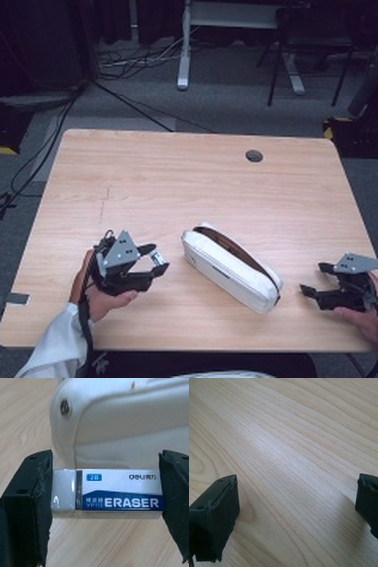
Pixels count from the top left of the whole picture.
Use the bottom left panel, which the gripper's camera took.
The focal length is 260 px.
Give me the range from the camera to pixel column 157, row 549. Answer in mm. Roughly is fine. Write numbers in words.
one hundred eighty-six millimetres
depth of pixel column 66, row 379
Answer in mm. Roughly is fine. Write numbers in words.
one hundred fifty-nine millimetres
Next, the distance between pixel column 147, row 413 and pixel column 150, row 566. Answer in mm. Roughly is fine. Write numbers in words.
one hundred three millimetres
